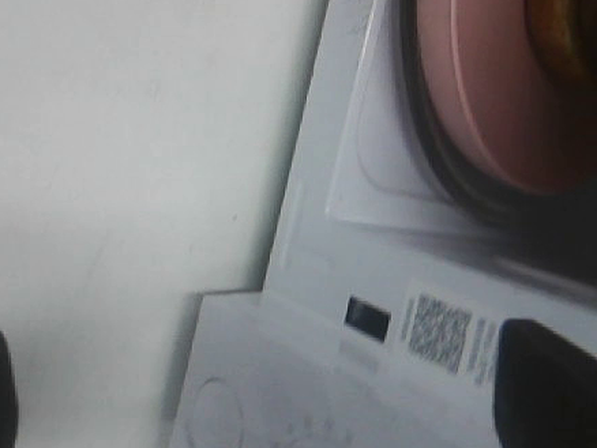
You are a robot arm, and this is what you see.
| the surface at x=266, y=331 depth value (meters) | 0.27 |
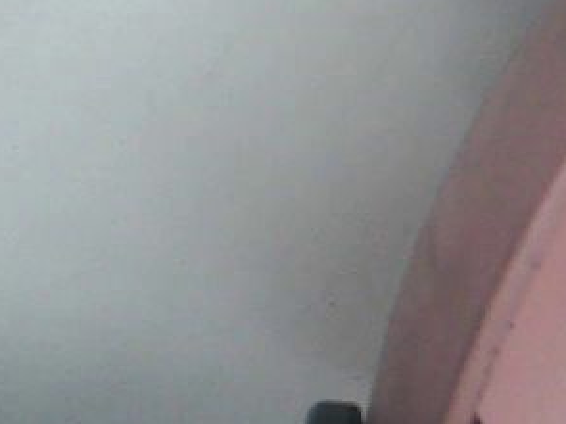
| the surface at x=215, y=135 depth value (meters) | 0.21 |
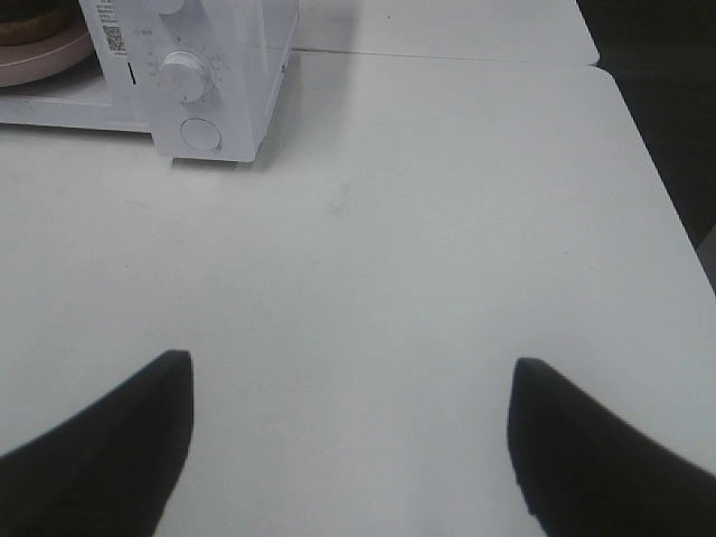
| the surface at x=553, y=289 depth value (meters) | 0.45 |
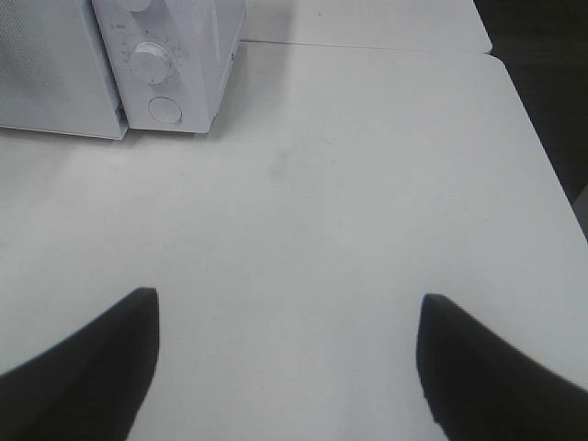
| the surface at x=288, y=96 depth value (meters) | 0.60 |
